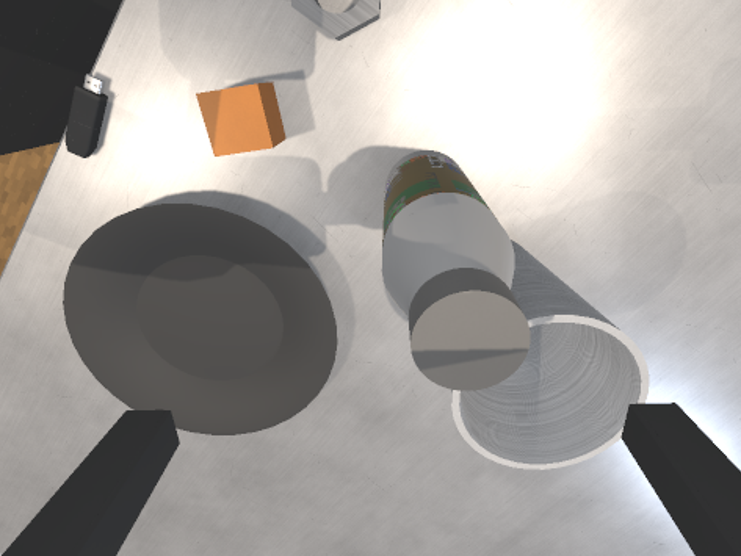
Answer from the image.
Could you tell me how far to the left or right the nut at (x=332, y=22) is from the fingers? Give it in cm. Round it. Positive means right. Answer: -3
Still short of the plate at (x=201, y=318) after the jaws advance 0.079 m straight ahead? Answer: yes
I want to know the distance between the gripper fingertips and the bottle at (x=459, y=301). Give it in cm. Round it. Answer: 3
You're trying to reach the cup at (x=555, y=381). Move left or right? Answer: right
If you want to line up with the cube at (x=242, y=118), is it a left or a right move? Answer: left
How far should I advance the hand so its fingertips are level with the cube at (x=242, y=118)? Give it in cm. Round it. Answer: 13
